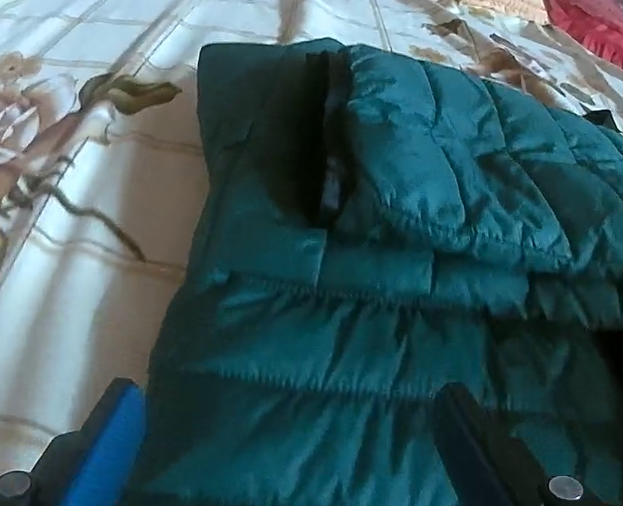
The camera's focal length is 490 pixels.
distance from camera to the point at 578,200 in cm? Roughly is fine.
=> 20 centimetres from the camera.
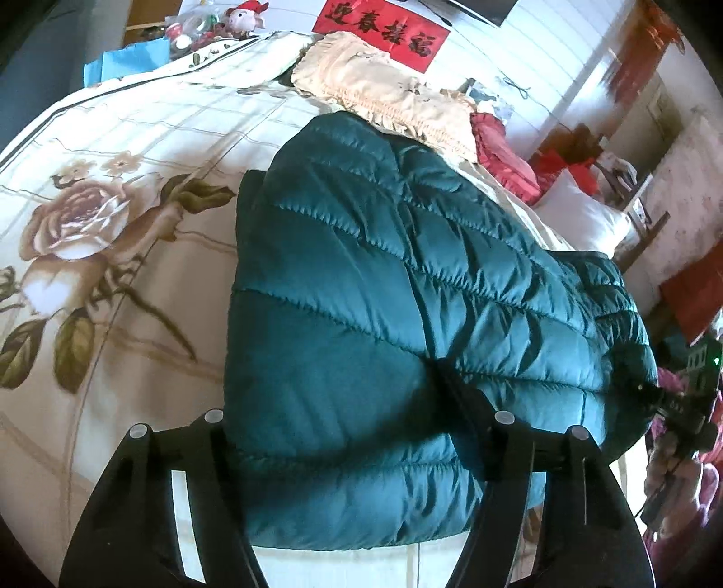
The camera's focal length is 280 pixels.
distance from camera to the point at 365,441 in cm? Roughly is fine.
=> 9 centimetres from the camera.
